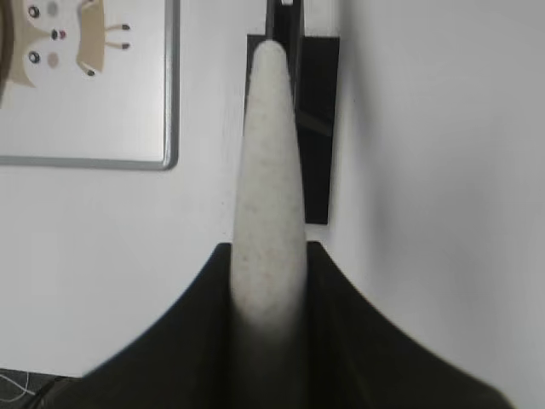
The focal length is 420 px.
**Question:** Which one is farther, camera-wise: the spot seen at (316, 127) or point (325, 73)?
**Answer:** point (325, 73)

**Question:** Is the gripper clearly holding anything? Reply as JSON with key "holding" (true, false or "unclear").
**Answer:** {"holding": "unclear"}

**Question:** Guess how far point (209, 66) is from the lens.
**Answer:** about 365mm

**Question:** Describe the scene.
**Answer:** A long, pale, tapered finger-like piece rises from a dark base at the bottom, in front of a white surface. Behind its tip is a black rectangular object, partly hidden. At the upper left is a flat white item with a grey rim and rounded corner, decorated with a tan cartoon animal.

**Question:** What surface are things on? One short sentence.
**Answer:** They are on a plain white surface.

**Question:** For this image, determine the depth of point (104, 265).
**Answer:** about 388mm

